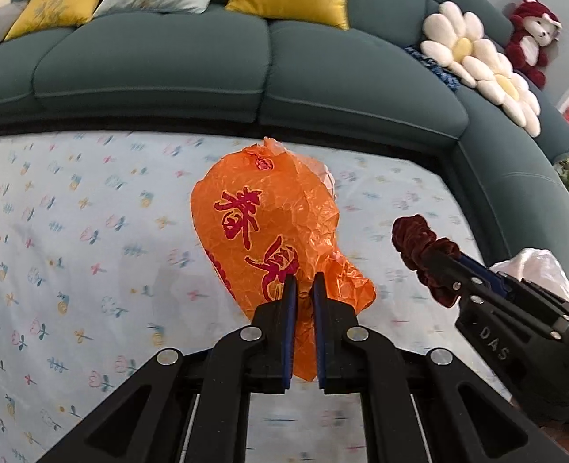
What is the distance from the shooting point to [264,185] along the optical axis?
134 mm

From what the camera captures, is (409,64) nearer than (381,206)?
No

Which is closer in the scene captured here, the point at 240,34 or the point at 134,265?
the point at 134,265

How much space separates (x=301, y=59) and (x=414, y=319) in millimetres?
648

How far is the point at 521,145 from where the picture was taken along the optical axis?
0.69 m

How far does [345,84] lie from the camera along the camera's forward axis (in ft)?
2.04

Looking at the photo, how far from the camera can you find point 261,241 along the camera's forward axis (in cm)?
12.8

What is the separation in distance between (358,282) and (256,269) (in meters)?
0.05

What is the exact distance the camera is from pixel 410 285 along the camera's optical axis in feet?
0.90

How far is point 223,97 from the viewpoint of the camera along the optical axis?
23.70 inches

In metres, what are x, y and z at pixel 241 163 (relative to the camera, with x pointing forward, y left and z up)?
(0.146, 0.024, 0.037)

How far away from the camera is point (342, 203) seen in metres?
0.31

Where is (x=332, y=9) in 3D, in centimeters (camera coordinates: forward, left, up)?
(70.0, -15.2, 76.4)

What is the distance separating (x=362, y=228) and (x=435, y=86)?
77.5cm

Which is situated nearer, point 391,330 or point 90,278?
point 90,278

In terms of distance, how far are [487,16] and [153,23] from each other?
163.7 cm

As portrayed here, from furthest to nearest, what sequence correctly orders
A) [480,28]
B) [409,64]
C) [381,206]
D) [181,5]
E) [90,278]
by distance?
[480,28] > [409,64] > [181,5] > [381,206] > [90,278]

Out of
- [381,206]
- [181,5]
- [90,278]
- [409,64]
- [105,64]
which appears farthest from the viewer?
[409,64]

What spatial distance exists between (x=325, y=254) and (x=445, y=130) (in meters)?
0.86

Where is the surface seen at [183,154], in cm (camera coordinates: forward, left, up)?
(29.3, 11.9, 8.7)

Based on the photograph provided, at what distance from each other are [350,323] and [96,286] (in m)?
0.22

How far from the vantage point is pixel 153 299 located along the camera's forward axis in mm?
209

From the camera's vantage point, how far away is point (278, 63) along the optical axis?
0.59m
